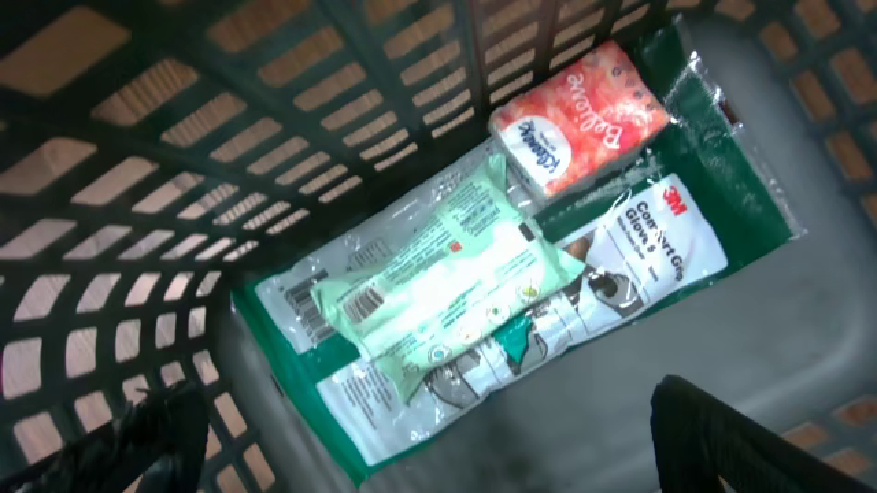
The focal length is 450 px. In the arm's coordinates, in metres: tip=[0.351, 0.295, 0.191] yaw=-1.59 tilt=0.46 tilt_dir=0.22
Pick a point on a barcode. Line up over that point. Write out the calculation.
Barcode: at (366, 300)
Going straight down, the gripper lands at: (468, 309)
Gap right in the picture: about -0.054 m
Gap up in the picture: about 0.004 m
Picture right, in the arm's axes = (cos(yaw), sin(yaw)) = (cos(-1.59), sin(-1.59)) = (-0.019, -1.000)
Picture up, in the arm's axes = (-sin(yaw), cos(yaw)) = (1.000, -0.019)
Move = gap right * picture right + gap up * picture up = -0.054 * (-0.019, -1.000) + 0.004 * (1.000, -0.019) = (0.005, 0.054) m
Goal = tip + move = (0.351, 0.295) + (0.005, 0.054) = (0.356, 0.349) m
Distance to move = sqrt(0.005^2 + 0.054^2) = 0.054 m
Lined up before the move (within 0.02 m)? 0.054 >= 0.02, so no
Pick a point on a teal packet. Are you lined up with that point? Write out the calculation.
Teal packet: at (415, 307)
Going straight down, the gripper lands at: (468, 309)
Gap right in the picture: about -0.028 m
Gap up in the picture: about 0.000 m
Picture right, in the arm's axes = (cos(yaw), sin(yaw)) = (cos(-1.59), sin(-1.59)) = (-0.019, -1.000)
Picture up, in the arm's axes = (-sin(yaw), cos(yaw)) = (1.000, -0.019)
Move = gap right * picture right + gap up * picture up = -0.028 * (-0.019, -1.000) + 0.000 * (1.000, -0.019) = (0.001, 0.028) m
Goal = tip + move = (0.351, 0.295) + (0.001, 0.028) = (0.352, 0.323) m
Distance to move = sqrt(0.001^2 + 0.028^2) = 0.028 m
Lined up (within 0.02 m)? 0.028 >= 0.02, so no
